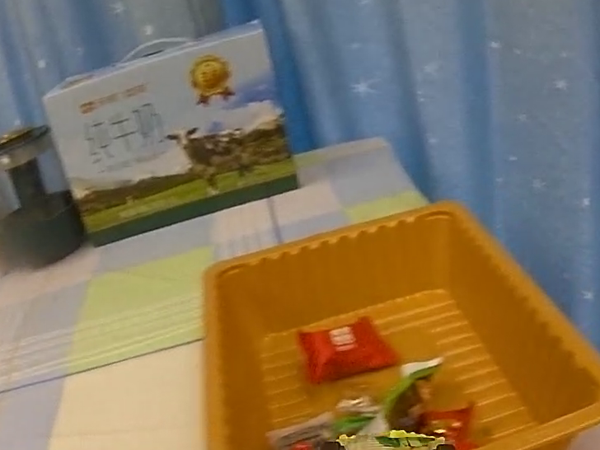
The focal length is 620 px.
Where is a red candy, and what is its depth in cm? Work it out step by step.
Pixel: (349, 349)
Edges: (306, 358), (382, 338)
Span in the image = √((382 - 306)² + (358 - 338)²) = 79 px
Real span ≈ 5.7 cm
Depth = focal length · real span / span in the image = 620 · 5.7 / 79 = 44.7 cm
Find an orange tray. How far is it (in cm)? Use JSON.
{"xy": [432, 278], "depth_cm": 50.7}
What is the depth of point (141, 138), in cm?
65.7
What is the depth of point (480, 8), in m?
0.79
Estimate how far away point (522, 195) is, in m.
0.94
